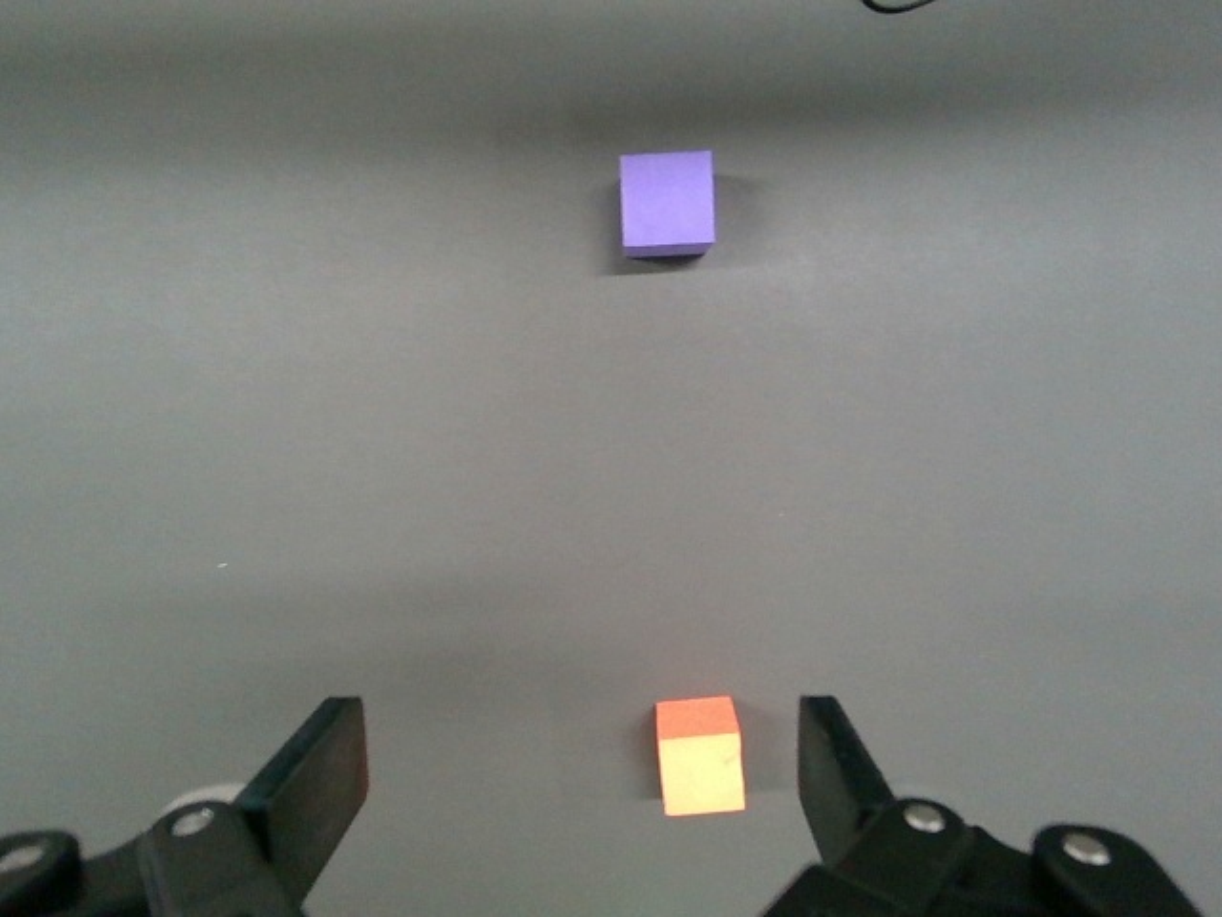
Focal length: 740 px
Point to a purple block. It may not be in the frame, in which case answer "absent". (x=667, y=201)
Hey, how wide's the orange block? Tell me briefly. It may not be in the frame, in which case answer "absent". Something like 6.3 cm.
